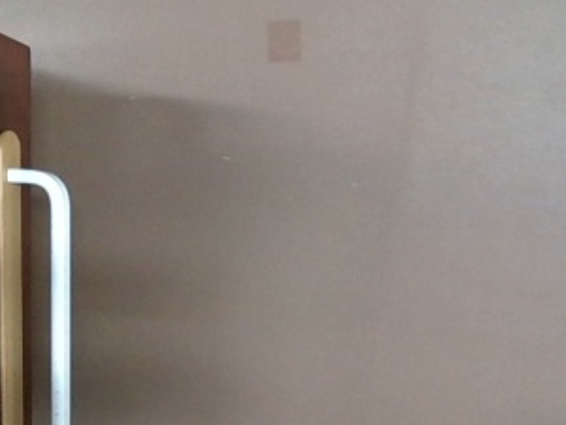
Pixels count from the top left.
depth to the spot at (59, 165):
54 cm.
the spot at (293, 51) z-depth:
53 cm.
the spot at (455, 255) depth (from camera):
54 cm.
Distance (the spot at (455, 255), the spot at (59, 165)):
30 cm.
